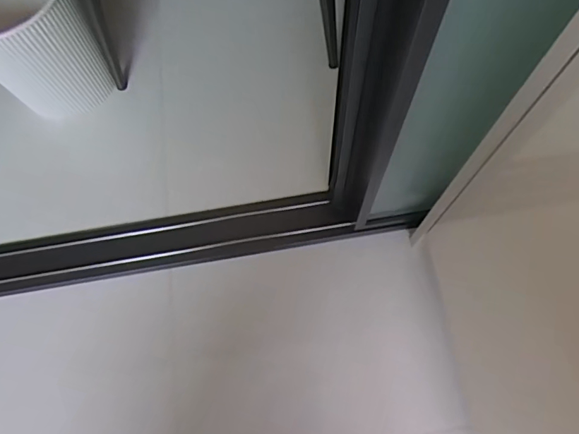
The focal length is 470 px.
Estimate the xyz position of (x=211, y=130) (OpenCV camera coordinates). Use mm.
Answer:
(-181, -202, 1087)

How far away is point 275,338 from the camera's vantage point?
2.889 ft

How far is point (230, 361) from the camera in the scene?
0.863 m

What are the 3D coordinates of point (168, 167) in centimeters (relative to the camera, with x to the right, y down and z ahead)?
(-25.5, -10.6, 99.2)

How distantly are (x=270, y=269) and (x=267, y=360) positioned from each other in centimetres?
17.5

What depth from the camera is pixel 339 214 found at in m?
0.832

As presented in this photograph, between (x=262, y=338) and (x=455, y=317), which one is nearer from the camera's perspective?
(x=455, y=317)

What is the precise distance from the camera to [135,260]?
796mm

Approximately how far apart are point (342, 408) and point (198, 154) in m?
0.609

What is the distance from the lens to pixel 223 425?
0.886 m

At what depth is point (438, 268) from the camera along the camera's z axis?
2.184 ft

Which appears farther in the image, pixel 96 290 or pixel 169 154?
pixel 169 154

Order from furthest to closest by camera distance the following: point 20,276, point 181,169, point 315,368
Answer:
point 181,169, point 315,368, point 20,276

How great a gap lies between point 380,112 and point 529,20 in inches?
6.84

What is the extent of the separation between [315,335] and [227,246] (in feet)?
0.773

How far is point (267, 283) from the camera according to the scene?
33.16 inches

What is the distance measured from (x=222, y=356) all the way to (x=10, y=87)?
26.55 inches

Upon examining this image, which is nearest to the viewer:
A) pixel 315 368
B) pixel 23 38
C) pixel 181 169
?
pixel 23 38

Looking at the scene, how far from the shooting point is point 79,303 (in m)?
0.840

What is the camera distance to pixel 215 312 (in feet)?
2.756

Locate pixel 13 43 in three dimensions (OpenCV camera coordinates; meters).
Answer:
(-0.408, -0.257, 0.683)

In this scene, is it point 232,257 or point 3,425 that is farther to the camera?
point 3,425

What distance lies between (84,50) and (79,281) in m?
0.412
